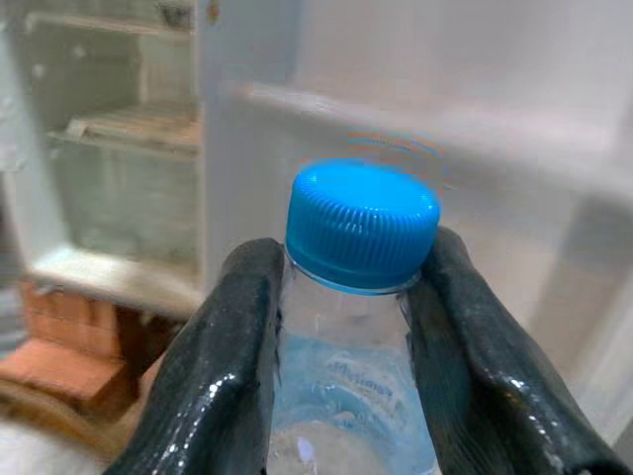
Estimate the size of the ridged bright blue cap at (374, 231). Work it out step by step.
True size: about 2.8 cm
Edges: (289, 210), (431, 245)
Size in pixels = sqrt((431 - 289)^2 + (245 - 210)^2) = 146 px
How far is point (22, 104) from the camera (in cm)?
61.4
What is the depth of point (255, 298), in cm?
6.7
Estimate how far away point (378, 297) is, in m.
0.077
